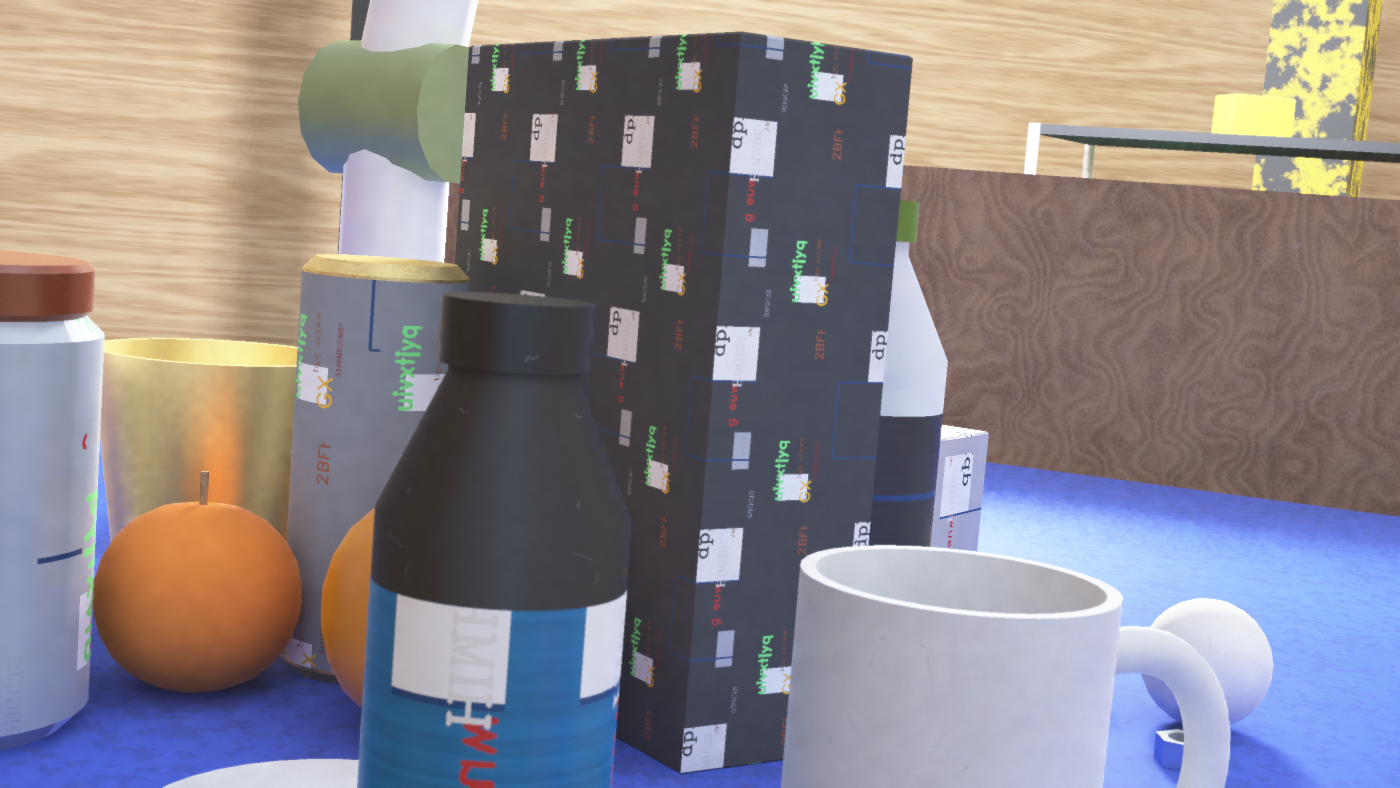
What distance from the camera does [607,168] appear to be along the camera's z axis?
1.778 feet

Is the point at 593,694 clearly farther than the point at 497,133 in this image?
No

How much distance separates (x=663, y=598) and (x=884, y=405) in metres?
0.098

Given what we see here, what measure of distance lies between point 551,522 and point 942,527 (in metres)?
0.421

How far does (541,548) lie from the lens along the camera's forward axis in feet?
1.099

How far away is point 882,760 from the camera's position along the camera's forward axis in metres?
0.345

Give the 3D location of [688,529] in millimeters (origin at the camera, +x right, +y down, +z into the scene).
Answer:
(-3, 38, 505)

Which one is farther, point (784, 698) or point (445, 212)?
point (445, 212)

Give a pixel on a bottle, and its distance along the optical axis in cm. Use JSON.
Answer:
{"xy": [498, 566], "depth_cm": 33.4}

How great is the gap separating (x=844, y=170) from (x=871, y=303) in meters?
0.040

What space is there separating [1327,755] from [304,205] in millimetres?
2986

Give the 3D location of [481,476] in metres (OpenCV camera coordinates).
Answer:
(-0.041, 0.015, 0.336)

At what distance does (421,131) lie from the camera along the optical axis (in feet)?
2.786

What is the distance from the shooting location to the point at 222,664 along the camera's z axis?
1.742 feet

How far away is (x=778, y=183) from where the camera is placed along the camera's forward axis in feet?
1.636

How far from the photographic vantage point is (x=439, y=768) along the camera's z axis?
0.339m

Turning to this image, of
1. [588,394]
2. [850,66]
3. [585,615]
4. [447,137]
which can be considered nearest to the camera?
[585,615]

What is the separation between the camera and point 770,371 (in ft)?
1.660
